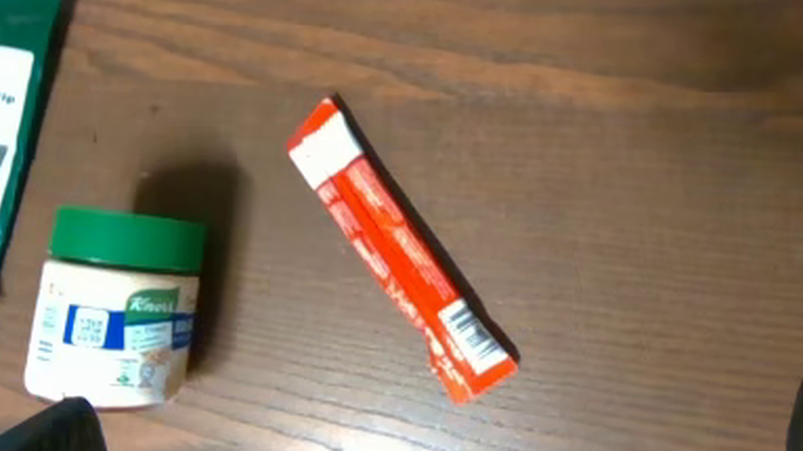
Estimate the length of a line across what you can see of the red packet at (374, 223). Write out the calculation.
Actual span ≈ 15.4 cm
Opposite edges: (304, 122), (488, 387)
Span in pixels = √((488 - 304)² + (387 - 122)²) = 323 px
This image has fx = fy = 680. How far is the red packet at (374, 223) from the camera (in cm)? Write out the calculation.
Depth = focal length × actual span / span in pixels = 680 × 15.4 / 323 = 32.4 cm
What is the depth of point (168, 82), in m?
0.360
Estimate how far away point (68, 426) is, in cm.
8.9
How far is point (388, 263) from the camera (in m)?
0.312
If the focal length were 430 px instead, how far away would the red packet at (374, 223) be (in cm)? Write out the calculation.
Depth = focal length × actual span / span in pixels = 430 × 15.4 / 323 = 20.5 cm
